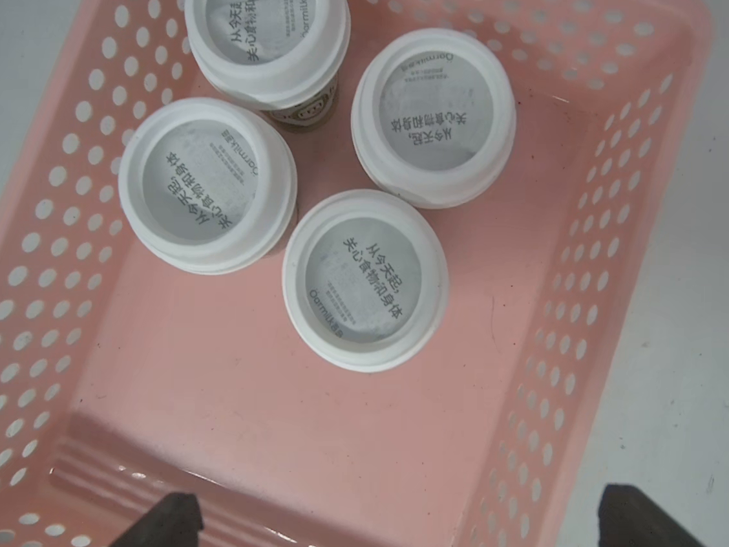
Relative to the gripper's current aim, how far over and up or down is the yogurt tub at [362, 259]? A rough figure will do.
8 millimeters left / 4 millimeters up
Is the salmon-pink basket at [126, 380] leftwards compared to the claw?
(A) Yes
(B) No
(A)
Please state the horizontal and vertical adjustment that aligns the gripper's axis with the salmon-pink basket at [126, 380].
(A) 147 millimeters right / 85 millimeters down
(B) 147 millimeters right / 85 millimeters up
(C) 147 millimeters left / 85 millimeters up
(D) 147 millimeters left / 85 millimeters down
(D)
